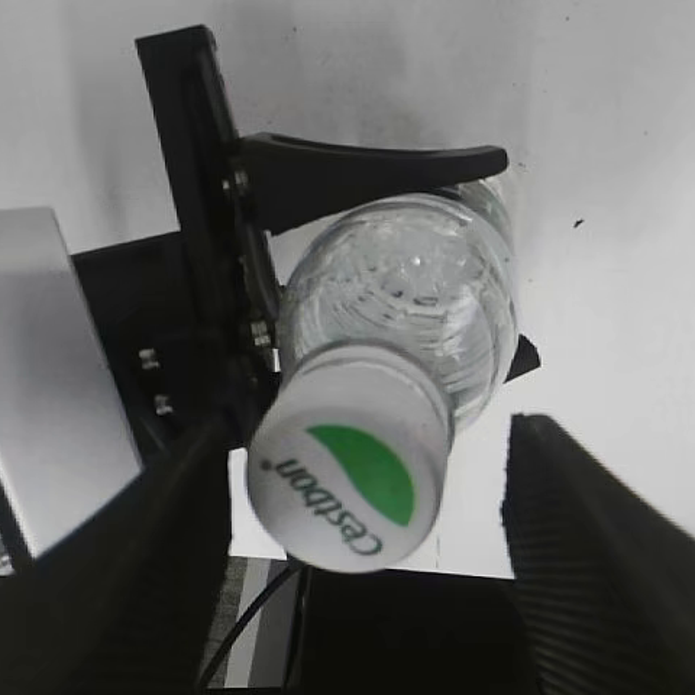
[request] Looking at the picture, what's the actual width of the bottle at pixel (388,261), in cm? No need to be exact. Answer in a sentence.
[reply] The physical width of the bottle at pixel (388,261) comes out to 5 cm.
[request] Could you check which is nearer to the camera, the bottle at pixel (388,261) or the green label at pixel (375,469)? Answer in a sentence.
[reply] In this photo, of the bottle at pixel (388,261) and the green label at pixel (375,469), the one closer to the camera is the green label.
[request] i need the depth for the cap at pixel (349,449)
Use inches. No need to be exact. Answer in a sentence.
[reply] From the lens, the cap at pixel (349,449) is about 4 in away.
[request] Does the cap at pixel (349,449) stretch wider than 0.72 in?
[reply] yes
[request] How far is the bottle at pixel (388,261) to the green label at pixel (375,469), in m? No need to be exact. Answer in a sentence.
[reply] distance from the bottle at pixel (388,261) to the green label at pixel (375,469) is roughly 0.07 m
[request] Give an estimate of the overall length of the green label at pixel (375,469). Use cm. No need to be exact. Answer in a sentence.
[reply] In the real world, the longest dimension of the green label at pixel (375,469) is about 2 cm.
